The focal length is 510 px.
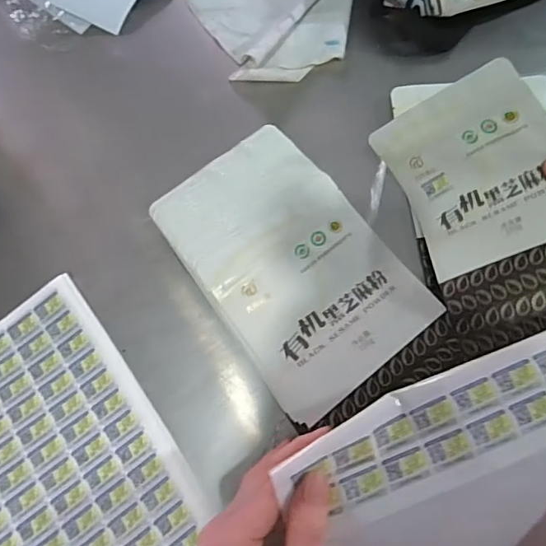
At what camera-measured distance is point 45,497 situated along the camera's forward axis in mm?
432

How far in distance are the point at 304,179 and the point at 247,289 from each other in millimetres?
107

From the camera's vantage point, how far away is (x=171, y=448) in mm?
432

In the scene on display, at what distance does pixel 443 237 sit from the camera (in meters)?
0.42

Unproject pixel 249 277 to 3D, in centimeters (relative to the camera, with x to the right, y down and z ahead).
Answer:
(-1.7, 0.0, 42.0)

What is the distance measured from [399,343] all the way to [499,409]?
0.10 metres

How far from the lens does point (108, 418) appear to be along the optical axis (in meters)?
0.44

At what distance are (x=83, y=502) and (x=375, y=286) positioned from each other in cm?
27.8

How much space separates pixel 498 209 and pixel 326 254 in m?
0.14

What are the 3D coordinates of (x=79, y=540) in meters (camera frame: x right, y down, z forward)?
(-0.139, 0.192, 0.421)

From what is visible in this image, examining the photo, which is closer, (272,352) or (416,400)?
(416,400)

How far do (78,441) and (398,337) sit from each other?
0.874 feet

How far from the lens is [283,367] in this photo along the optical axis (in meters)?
0.40

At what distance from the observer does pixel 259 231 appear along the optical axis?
427 mm

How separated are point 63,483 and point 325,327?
0.23 meters

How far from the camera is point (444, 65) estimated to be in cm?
50.7

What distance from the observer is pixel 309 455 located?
313mm

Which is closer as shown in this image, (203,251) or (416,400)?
(416,400)

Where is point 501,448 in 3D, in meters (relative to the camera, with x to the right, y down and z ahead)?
(0.135, 0.100, 0.300)

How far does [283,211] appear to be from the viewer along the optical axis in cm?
42.9
